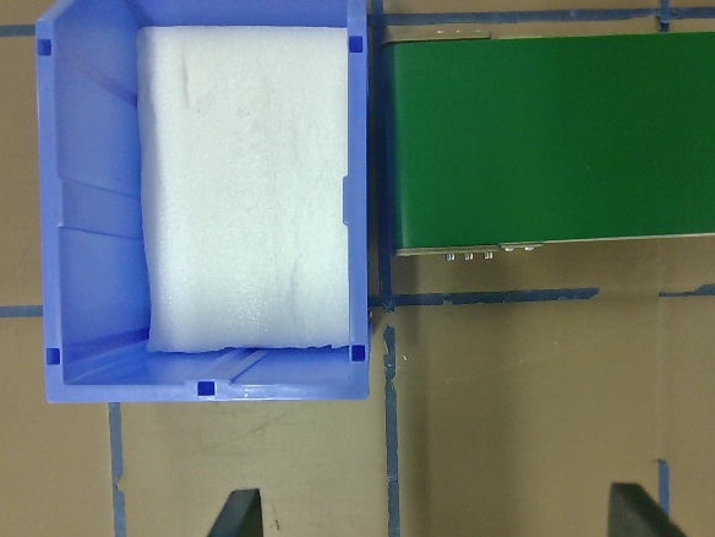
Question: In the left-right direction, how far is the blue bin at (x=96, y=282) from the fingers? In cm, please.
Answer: left: 21.6

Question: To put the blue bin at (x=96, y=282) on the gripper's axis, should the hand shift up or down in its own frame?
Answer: up

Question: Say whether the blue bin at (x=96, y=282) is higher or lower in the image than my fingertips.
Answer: higher

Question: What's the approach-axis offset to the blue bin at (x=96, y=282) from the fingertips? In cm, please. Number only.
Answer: 23.7

